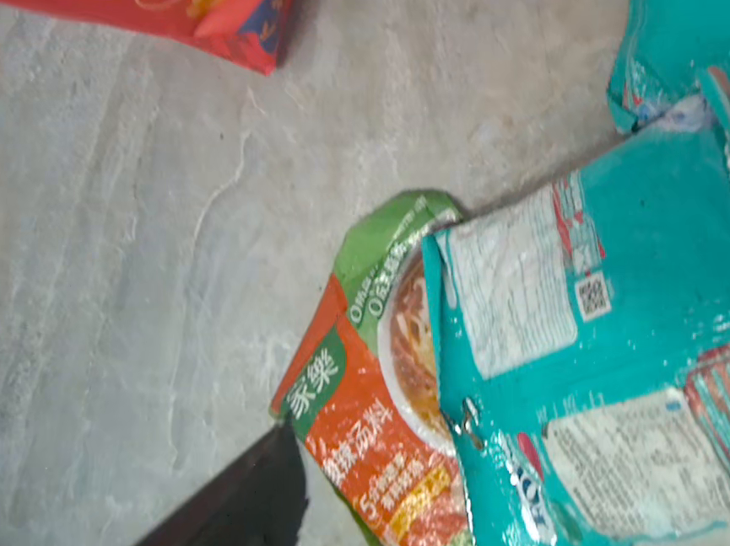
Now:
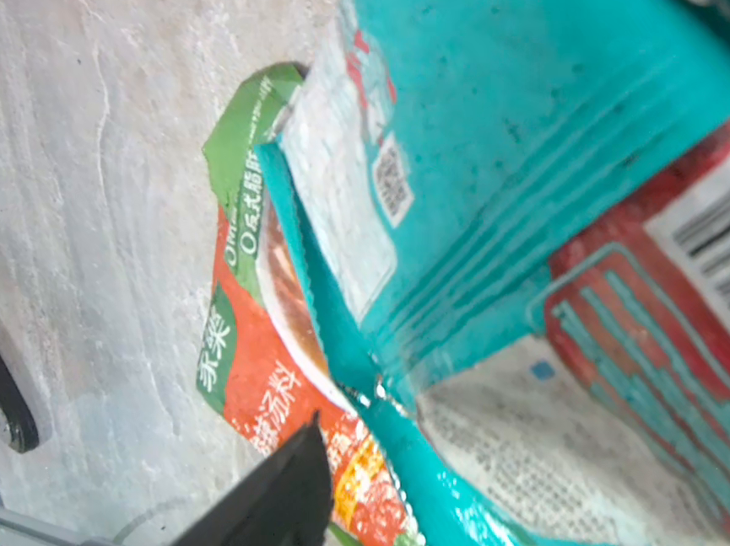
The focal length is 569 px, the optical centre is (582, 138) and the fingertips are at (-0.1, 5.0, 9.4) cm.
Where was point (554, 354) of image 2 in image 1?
[684, 398]
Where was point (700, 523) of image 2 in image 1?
[726, 497]
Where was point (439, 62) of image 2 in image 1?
[652, 252]
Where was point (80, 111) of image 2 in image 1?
[201, 172]
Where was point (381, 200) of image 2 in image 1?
[579, 303]
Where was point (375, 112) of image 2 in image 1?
[582, 256]
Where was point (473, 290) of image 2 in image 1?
[637, 360]
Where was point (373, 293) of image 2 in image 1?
[539, 353]
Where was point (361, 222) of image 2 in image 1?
[549, 311]
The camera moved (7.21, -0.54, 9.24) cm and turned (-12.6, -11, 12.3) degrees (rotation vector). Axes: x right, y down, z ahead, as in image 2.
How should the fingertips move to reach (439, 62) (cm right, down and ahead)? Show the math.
Match in image 1: (652, 252)
Lens distortion: small
With the camera's turn undone = (652, 252) rotated by (12.6, 11, -12.3) degrees = (775, 98)
Disparity in x = 775 - 439 = 336 px
Pixels from centre = 775 - 582 = 193 px
Depth = (focal length · move right - pixels from centre · move ahead) / disparity = (569 · 7.21 - 193 · 9.24) / 336 = (4102.49 - 1783.32) / 336 = 2319.17 / 336 = 6.9 cm
Right of the camera = (x - centre x) · depth / focal length = (439 - 582) · 6.9 / 569 = -1.7 cm
Down from the camera = (y - centre y) · depth / focal length = (62 - 138) · 6.9 / 569 = -0.9 cm
From the fingertips = (right, down, depth) - fingertips = (-1.7, -0.9, 6.9) - (-0.1, 5.0, 9.4) = (-1.6, -5.9, -2.5) cm
Would closing now pinch that exact spot? no
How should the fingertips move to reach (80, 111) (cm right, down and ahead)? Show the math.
Match in image 1: (201, 172)
Lens distortion: small
With the camera's turn undone = (201, 172) rotated by (12.6, 11, -12.3) degrees = (344, 111)
Disparity in x = 344 - 80 = 264 px
Pixels from centre = 344 - 582 = -238 px
Depth = (focal length · move right - pixels from centre · move ahead) / disparity = (569 · 7.21 - (-238) · 9.24) / 264 = (4102.49 - (-2199.12)) / 264 = 6301.61 / 264 = 23.9 cm
Right of the camera = (x - centre x) · depth / focal length = (80 - 582) · 23.9 / 569 = -21.1 cm
Down from the camera = (y - centre y) · depth / focal length = (111 - 138) · 23.9 / 569 = -1.1 cm
From the fingertips = (right, down, depth) - fingertips = (-21.1, -1.1, 23.9) - (-0.1, 5.0, 9.4) = (-21.0, -6.1, 14.5) cm
Would closing now pinch that exact spot? no
